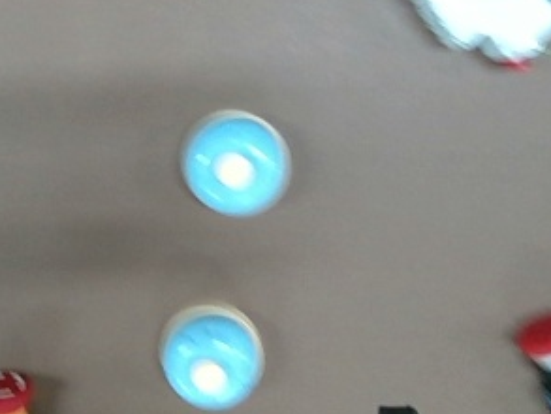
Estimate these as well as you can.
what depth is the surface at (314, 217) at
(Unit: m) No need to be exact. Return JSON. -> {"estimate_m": 0.46}
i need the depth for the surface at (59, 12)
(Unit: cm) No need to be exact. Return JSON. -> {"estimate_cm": 43}
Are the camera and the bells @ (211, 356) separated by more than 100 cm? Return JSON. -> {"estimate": false}
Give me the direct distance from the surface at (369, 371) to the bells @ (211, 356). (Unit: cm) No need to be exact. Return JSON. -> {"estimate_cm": 11}
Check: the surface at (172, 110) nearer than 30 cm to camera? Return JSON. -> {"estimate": false}
